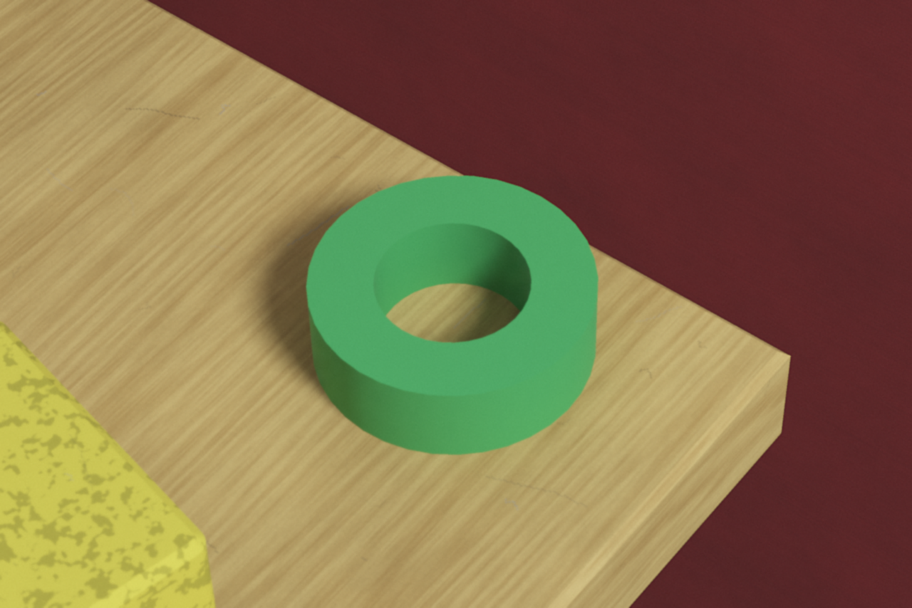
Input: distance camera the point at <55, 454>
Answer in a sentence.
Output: The range from the camera to the point at <55, 454> is 0.491 meters.
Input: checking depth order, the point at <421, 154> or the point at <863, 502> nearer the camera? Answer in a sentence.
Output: Comparing the point at <421, 154> with the point at <863, 502>, the nearer to the camera is the point at <421, 154>.
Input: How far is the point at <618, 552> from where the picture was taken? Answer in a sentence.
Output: From the lens, the point at <618, 552> is about 0.526 meters away.
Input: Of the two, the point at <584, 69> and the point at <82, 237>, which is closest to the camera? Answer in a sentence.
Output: Comparing how far the point at <584, 69> and the point at <82, 237> are from the camera, the nearer is the point at <82, 237>.
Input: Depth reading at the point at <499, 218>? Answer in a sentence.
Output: The range from the camera to the point at <499, 218> is 0.554 meters.
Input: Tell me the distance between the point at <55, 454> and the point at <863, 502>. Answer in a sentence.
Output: The estimated distance from the point at <863, 502> to the point at <55, 454> is 0.641 meters.
